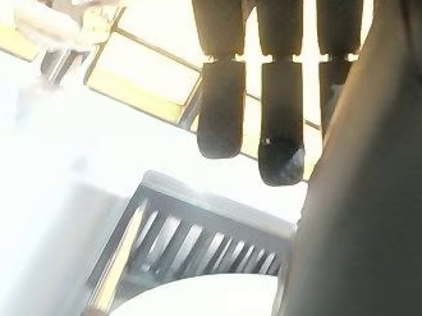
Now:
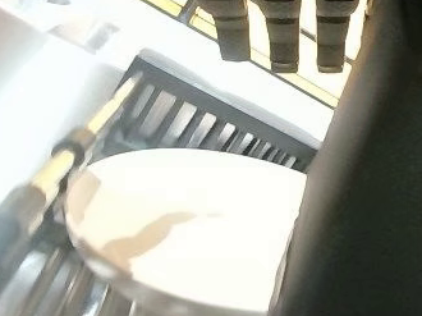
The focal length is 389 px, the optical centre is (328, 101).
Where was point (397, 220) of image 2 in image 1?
on the gripper
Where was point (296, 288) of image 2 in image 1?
on the gripper
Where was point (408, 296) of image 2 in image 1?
on the gripper
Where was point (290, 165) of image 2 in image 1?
hidden
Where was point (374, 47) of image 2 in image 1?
on the gripper
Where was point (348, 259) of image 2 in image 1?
on the gripper
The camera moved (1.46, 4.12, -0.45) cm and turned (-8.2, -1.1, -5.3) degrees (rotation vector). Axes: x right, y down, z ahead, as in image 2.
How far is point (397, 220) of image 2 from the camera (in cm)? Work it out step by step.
Match in image 1: it moves with the camera, so can't triangulate
Estimated depth ≈ 5.6 cm
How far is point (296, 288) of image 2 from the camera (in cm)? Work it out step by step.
Match in image 1: it moves with the camera, so can't triangulate
Estimated depth ≈ 6.7 cm
